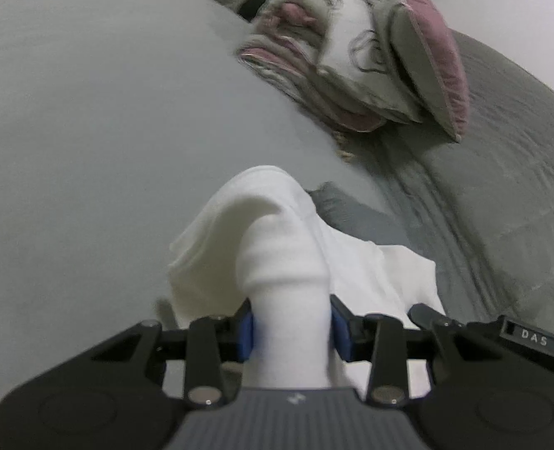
The camera's distance to the grey quilt located at (540,194) is greater than its distance to the pale grey bed located at (81,131) by 10.7 inches.
Relative to the camera, the point at (99,43) sits at a depth of 14.1 inches.
The point at (391,62) is at a depth of 27.5 inches.
Relative to the camera, the point at (304,33) sits at a depth of 29.5 inches.
distance from the point at (335,218) to the point at (99,43) is roughly 17.4 inches
The actual distance between the pale grey bed located at (81,131) and the grey quilt located at (540,194) is close to 34.1 inches.
